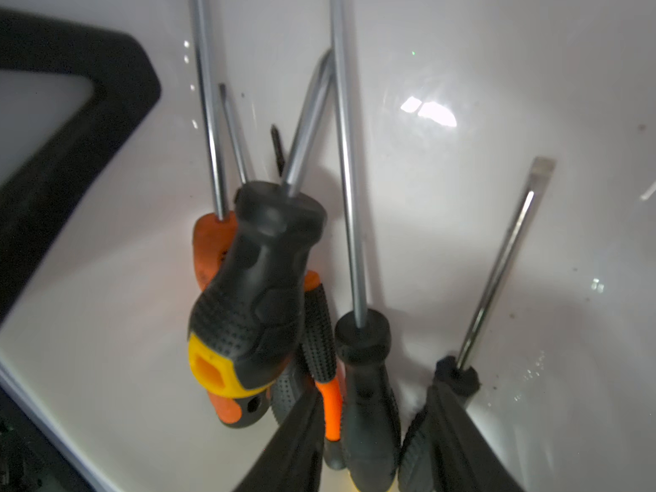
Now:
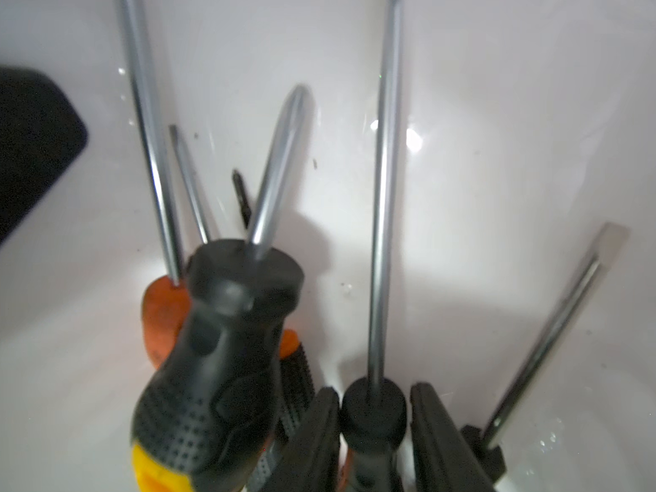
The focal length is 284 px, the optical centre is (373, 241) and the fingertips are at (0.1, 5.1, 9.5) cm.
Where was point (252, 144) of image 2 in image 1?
[287, 102]
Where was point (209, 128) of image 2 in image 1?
[251, 90]
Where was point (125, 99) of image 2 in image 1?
[189, 61]
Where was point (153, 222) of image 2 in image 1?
[205, 166]
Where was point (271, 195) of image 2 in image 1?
[304, 142]
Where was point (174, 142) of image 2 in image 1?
[223, 99]
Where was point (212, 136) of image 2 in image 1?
[253, 97]
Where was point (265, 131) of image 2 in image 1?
[300, 89]
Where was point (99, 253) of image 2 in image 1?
[162, 198]
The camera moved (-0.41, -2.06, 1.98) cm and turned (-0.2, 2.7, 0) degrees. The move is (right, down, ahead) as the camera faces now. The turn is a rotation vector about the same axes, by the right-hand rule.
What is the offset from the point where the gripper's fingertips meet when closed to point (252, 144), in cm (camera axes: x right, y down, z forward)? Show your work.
Same point in image 1: (287, 102)
Lens distortion: small, but non-square pixels can throw off triangulation
Depth: about 8.3 cm
Right of the camera: about -3.6 cm
Down from the camera: about -2.7 cm
From the fingertips = (right, down, depth) - fingertips = (-3.6, -2.7, 8.3) - (0.1, 5.1, 9.5) = (-3.7, -7.8, -1.2) cm
Would the fingertips close on that exact spot? no
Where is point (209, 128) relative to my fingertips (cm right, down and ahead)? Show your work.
Same point in image 1: (251, 90)
Lens distortion: small, but non-square pixels can throw off triangulation
Depth: about 8.5 cm
Right of the camera: about -4.9 cm
Down from the camera: about -3.1 cm
From the fingertips = (right, down, depth) - fingertips = (-4.9, -3.1, 8.5) - (0.1, 5.1, 9.5) = (-5.0, -8.2, -1.0) cm
Would the fingertips close on that exact spot? no
